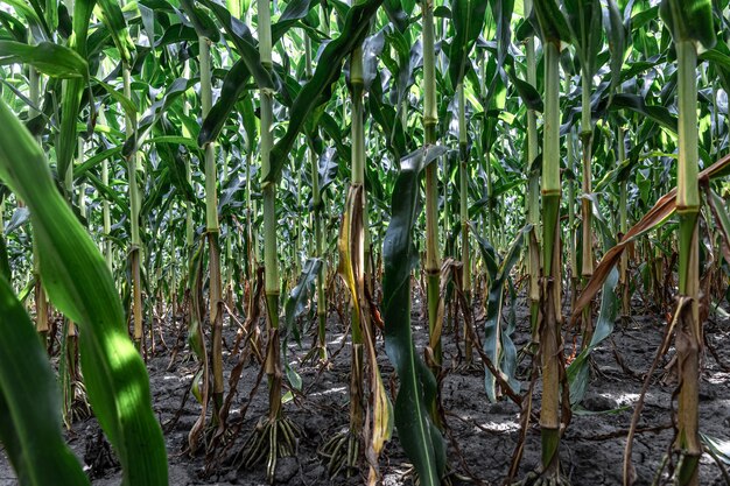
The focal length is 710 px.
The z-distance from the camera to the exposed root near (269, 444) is 133.6 centimetres.
